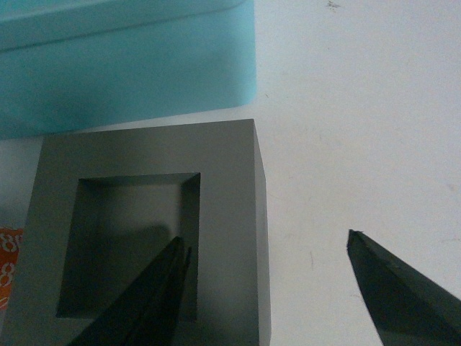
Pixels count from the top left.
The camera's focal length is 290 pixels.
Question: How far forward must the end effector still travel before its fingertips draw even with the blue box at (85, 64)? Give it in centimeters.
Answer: 7.6

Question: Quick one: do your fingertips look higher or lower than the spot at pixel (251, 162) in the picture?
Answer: lower

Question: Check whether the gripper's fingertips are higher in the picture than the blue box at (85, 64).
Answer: no

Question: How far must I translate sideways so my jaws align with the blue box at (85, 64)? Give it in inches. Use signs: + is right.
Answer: -3.2

